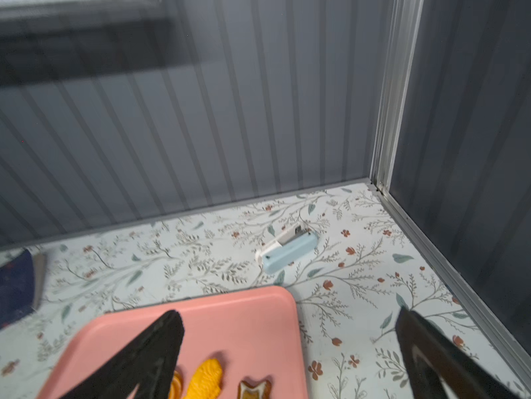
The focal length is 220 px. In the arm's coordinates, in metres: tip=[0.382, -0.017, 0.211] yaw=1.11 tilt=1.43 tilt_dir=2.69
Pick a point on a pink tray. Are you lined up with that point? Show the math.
Pink tray: pixel (242, 327)
Spot straight below the gripper: below the picture
Offset right in the picture ≈ -0.082 m
Offset up in the picture ≈ 0.104 m
Picture right, in the arm's axes = (cos(yaw), sin(yaw)) = (cos(1.11), sin(1.11)) = (0.445, 0.896)
Picture up, in the arm's axes = (-sin(yaw), cos(yaw)) = (-0.896, 0.445)
Move = offset right × picture right + offset up × picture up = -0.082 × (0.445, 0.896) + 0.104 × (-0.896, 0.445) = (-0.130, -0.027) m
Target = tip + move = (0.382, -0.017) + (-0.130, -0.027) = (0.252, -0.044) m
Distance to move = √((-0.130)² + (-0.027)²) = 0.133 m
Lined up (within 0.02 m)? 0.133 ≥ 0.02, so no
